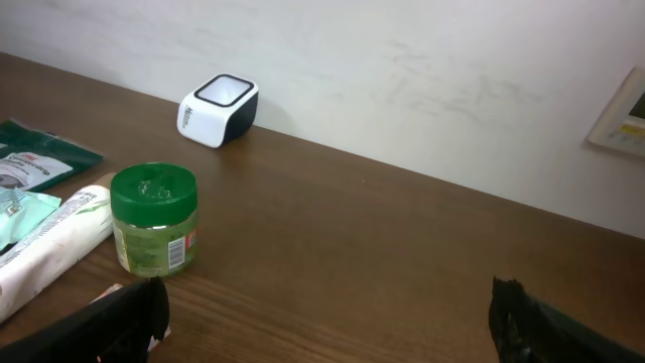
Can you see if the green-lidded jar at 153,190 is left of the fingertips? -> yep
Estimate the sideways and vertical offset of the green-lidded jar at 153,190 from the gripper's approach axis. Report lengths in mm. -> 136 left, 46 down
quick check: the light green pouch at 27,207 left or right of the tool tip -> left
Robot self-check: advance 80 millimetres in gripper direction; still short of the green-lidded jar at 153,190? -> yep
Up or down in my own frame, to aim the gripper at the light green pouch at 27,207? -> down
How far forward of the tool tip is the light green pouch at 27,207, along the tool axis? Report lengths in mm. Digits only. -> 163
